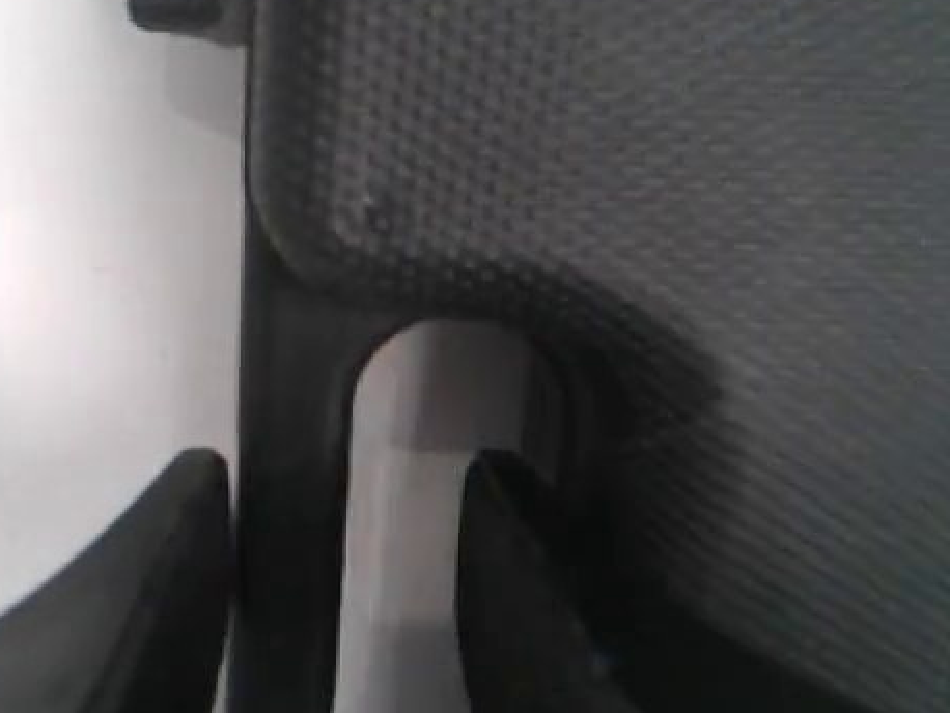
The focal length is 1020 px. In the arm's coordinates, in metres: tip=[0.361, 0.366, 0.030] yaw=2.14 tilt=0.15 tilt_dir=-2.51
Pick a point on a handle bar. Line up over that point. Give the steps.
Handle bar: pixel (289, 542)
Spot straight below the gripper: (347, 579)
Offset right in the picture ≈ -0.007 m
Offset up in the picture ≈ 0.007 m
Picture right, in the arm's axes = (cos(yaw), sin(yaw)) = (cos(2.14), sin(2.14)) = (-0.539, 0.842)
Picture up, in the arm's axes = (-sin(yaw), cos(yaw)) = (-0.842, -0.539)
Move = offset right · picture right + offset up · picture up = -0.007 · (-0.539, 0.842) + 0.007 · (-0.842, -0.539) = (-0.002, -0.010) m
Target = tip + move = (0.361, 0.366) + (-0.002, -0.010) = (0.359, 0.356) m
Distance to move = √((-0.002)² + (-0.010)²) = 0.010 m
Already lined up (within 0.02 m)? 0.010 < 0.02, so yes
